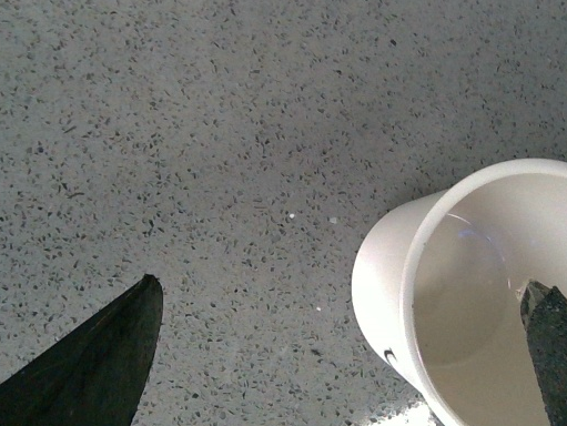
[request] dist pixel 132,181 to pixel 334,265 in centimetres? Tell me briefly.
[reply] I get 10.4 cm.
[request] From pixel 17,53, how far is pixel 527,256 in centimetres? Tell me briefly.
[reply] I get 26.0 cm.
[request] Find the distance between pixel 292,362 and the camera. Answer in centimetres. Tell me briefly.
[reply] Close to 21.0 cm.
